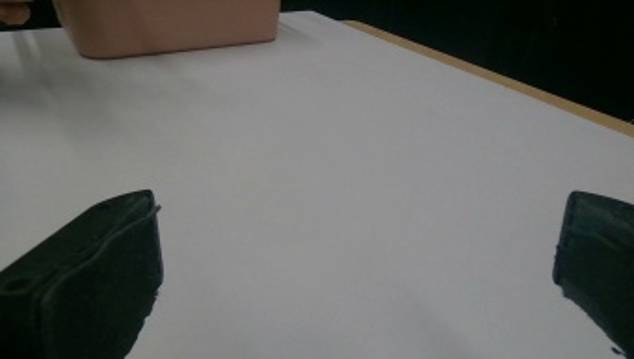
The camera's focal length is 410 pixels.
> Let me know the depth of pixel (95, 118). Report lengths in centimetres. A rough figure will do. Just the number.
34
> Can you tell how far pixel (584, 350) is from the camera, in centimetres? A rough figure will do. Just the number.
18
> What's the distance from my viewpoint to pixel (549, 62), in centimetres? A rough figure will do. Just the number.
144
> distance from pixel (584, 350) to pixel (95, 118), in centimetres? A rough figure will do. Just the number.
37
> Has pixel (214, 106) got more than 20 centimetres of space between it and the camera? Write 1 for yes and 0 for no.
1
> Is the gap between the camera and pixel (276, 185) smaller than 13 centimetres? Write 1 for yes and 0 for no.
0
